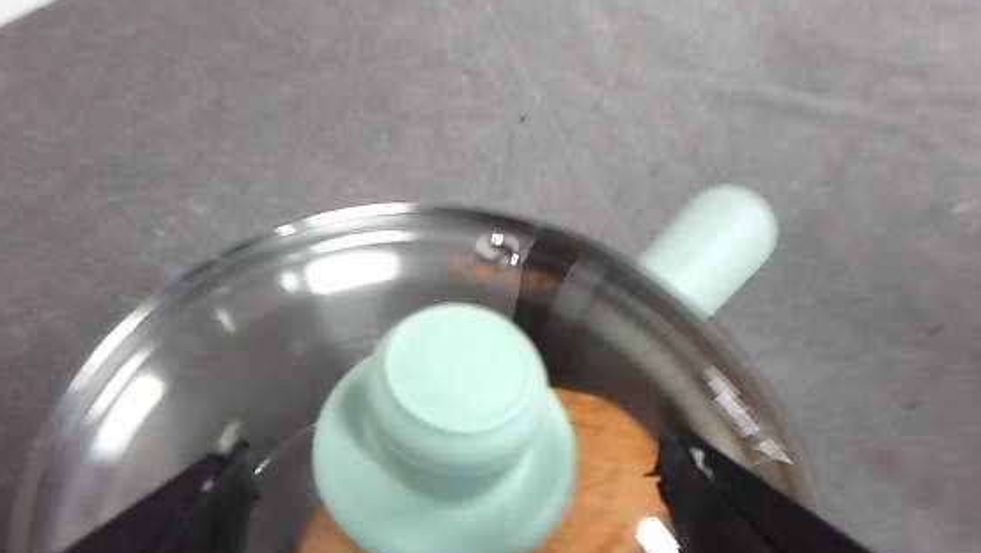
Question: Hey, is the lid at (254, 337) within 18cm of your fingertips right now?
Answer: yes

